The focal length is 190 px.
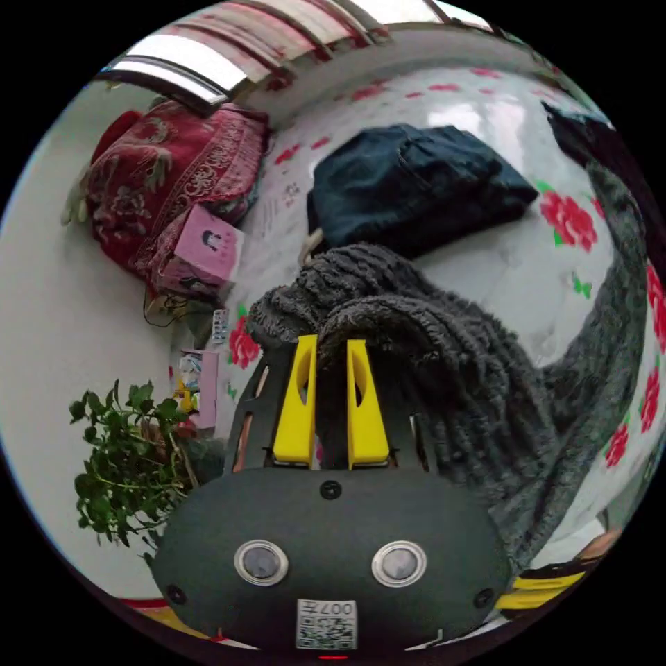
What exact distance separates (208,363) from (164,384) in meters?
0.414

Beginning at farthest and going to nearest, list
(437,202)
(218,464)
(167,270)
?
(167,270)
(218,464)
(437,202)

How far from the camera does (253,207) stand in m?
0.548

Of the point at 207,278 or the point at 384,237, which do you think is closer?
the point at 384,237

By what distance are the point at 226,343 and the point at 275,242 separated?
11.12 inches

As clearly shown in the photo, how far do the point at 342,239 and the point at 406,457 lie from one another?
0.253 m

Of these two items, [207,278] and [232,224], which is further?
[232,224]

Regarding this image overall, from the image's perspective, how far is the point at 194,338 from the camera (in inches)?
21.84

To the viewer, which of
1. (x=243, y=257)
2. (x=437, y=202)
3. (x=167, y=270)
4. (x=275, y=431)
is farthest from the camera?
(x=243, y=257)

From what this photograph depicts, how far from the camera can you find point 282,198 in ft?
1.514

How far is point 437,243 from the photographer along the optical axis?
237mm

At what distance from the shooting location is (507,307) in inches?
7.28

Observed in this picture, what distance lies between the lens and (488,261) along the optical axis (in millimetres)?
205

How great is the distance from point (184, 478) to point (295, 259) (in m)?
0.469

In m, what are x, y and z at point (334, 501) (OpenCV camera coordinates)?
(0.000, 0.045, 0.043)

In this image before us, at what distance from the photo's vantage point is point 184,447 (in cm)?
24.9

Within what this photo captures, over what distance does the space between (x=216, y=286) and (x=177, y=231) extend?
20.8 cm

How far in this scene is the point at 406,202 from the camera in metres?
0.205

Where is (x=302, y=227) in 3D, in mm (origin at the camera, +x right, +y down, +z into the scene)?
(-74, -248, 389)

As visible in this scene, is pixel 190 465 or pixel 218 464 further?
pixel 218 464

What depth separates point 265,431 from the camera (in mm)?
66

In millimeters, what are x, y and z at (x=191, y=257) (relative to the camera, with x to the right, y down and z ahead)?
(-348, -196, 370)

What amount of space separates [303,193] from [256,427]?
0.538 metres
